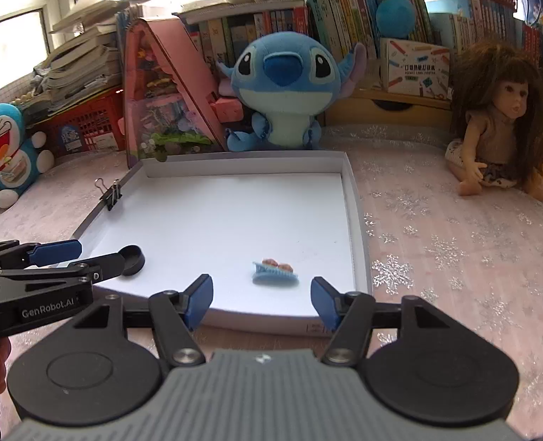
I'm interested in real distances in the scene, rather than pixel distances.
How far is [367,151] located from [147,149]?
1.152 ft

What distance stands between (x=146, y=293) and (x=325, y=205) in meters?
0.208

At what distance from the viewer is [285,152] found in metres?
0.332

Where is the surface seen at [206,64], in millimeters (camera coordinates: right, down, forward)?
(-115, -283, 406)

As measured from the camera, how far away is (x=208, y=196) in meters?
0.325

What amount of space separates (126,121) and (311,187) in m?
0.295

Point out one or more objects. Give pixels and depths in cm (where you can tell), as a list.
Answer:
- small blue hair clip (275, 274): 21.8 cm
- shallow white tray (352, 190): 26.9 cm
- round black cap (132, 259): 24.2 cm
- doll (497, 133)
- black binder clip (111, 197): 30.0 cm
- blue plush (285, 84): 29.0 cm

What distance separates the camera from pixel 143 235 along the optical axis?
279 millimetres

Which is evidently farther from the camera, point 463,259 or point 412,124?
point 412,124

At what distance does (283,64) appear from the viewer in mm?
274

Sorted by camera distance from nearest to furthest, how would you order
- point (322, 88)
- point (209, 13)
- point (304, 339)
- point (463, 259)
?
point (304, 339) < point (463, 259) < point (322, 88) < point (209, 13)

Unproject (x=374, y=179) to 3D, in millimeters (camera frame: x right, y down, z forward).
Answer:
(137, -54, 329)

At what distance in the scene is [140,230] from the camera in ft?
0.935

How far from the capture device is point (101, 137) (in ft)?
1.521

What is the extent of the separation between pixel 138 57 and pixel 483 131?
51.3cm

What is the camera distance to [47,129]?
1.456 ft

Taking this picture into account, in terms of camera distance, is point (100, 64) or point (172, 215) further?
point (100, 64)

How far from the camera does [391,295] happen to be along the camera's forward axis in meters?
0.202
